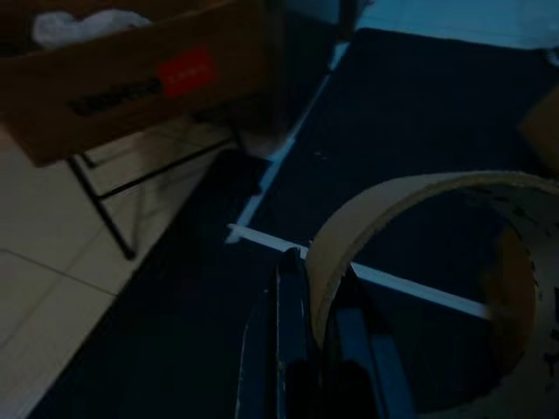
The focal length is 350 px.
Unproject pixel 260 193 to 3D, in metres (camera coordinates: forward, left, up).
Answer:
(1.048, 0.057, 0.032)

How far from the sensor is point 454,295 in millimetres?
824

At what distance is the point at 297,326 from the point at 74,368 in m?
0.898

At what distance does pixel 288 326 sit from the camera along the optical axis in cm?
6.6

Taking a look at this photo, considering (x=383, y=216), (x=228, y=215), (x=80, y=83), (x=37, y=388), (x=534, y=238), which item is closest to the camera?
(x=383, y=216)

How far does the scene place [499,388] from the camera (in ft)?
0.335

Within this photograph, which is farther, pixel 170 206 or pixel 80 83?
pixel 170 206

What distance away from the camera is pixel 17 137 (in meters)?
0.539

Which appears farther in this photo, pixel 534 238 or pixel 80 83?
pixel 80 83

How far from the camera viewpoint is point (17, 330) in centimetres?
83.8

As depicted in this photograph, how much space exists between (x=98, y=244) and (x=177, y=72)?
1.947 ft

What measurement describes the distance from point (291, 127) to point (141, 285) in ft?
2.232

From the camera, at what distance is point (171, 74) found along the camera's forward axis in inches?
23.60

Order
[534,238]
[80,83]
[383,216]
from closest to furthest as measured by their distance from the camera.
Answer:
1. [383,216]
2. [534,238]
3. [80,83]

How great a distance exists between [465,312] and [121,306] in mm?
797

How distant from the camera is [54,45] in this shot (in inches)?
24.87

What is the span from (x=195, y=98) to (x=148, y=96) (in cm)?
8.5

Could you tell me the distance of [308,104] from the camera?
4.248 feet

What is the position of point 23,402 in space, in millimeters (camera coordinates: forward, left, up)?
(742, 530, -411)

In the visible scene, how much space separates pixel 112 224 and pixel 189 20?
1.807 ft

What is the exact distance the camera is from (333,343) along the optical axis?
2.60 inches

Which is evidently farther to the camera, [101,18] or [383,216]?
[101,18]

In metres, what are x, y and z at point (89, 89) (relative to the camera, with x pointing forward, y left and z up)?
(0.547, 0.292, 0.176)
